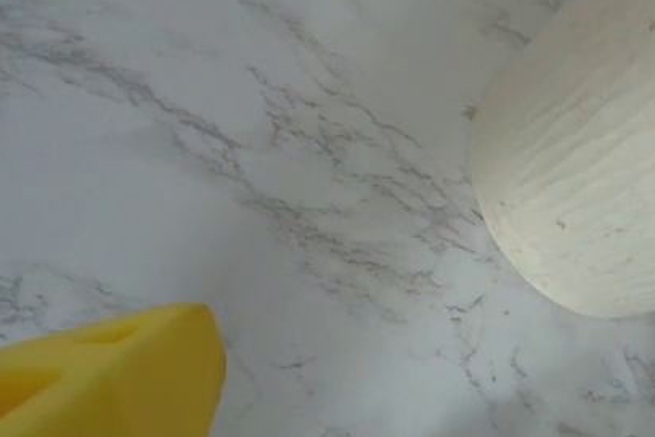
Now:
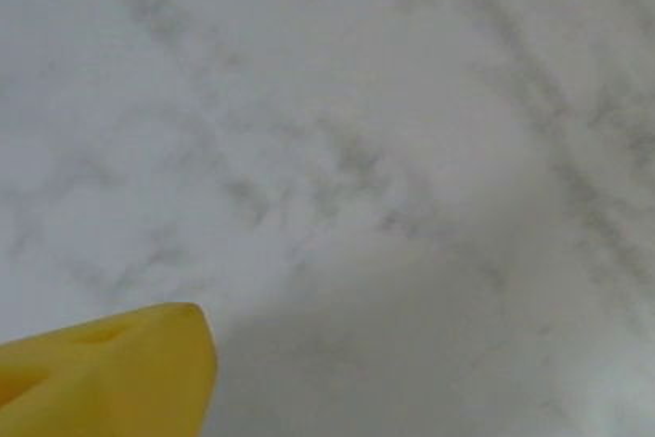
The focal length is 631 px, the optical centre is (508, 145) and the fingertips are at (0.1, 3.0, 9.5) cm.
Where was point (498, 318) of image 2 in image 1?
[242, 377]
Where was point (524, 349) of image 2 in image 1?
[283, 392]
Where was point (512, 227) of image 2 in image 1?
[221, 281]
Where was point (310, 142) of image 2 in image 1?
out of view
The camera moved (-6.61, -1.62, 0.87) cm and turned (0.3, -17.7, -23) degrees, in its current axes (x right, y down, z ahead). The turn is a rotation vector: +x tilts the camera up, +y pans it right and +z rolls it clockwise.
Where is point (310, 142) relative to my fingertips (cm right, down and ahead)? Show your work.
Match in image 1: out of view, so can't triangulate
Depth: about 31.9 cm
Right of the camera = (x - centre x) * depth / focal length = (310 - 508) * 31.9 / 631 = -10.0 cm
Down from the camera = (y - centre y) * depth / focal length = (142 - 145) * 31.9 / 631 = -0.2 cm
From the fingertips = (right, down, depth) - fingertips = (-10.0, -0.2, 31.9) - (0.1, 3.0, 9.5) = (-10.1, -3.2, 22.4) cm
Between the fingers? no
